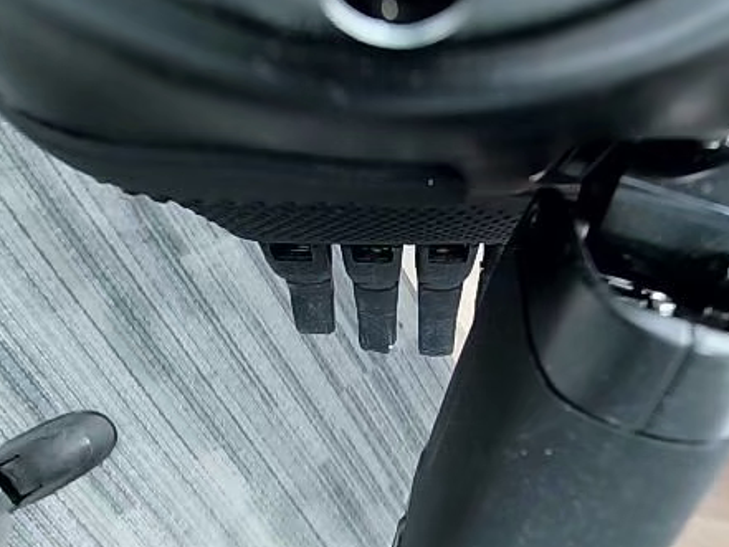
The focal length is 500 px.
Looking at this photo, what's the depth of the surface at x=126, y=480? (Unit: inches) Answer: 21.8 in.
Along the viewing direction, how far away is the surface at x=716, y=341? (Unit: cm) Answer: 4.8 cm.
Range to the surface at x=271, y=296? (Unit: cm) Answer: 65.7 cm.
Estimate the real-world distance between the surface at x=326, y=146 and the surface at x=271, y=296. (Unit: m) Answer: 0.611 m.
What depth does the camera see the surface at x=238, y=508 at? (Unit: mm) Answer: 597 mm.
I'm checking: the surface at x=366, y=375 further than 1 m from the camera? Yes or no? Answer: No.
